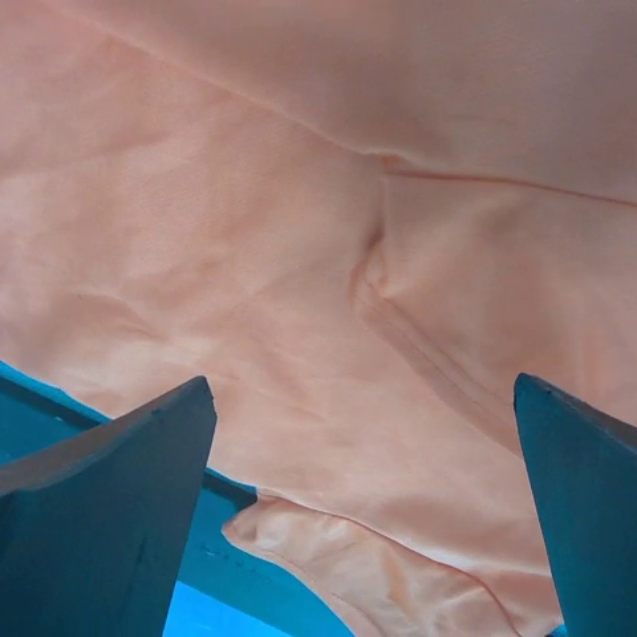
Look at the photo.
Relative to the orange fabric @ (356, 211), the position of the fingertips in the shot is lower.
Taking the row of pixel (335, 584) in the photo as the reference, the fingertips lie above it.
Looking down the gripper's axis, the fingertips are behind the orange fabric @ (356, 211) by 74 millimetres.
